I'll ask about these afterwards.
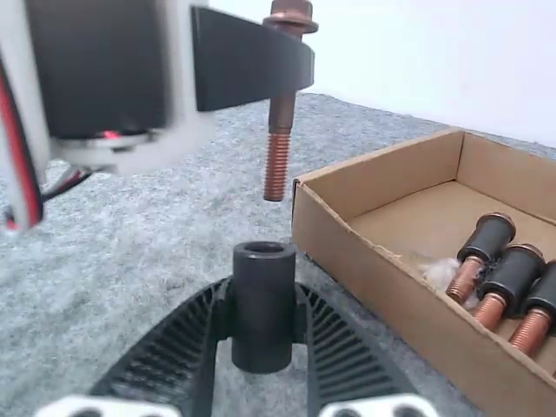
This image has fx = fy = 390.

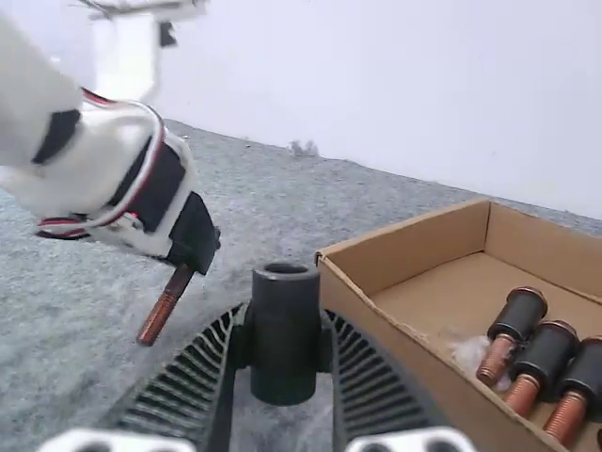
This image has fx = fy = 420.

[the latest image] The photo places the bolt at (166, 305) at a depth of 0.217 m.
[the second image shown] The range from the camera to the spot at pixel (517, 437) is 0.147 m.
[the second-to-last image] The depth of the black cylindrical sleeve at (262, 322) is 0.115 m.
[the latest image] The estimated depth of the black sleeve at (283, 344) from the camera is 0.115 m.
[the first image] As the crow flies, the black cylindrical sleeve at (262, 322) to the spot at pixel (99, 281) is 0.128 m.
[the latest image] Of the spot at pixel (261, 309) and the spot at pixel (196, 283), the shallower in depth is the spot at pixel (261, 309).
